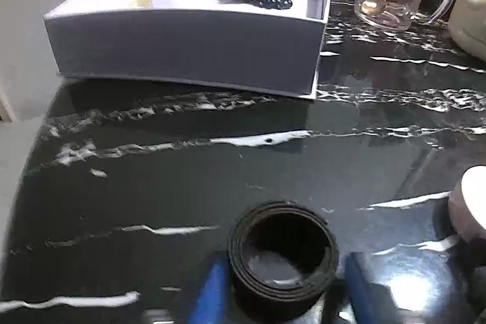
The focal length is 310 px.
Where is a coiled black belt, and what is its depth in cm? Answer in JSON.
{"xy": [282, 249], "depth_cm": 13.6}
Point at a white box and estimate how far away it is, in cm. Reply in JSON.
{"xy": [102, 35], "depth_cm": 17.8}
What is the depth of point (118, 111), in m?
0.186
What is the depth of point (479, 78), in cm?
28.0
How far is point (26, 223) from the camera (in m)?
0.126
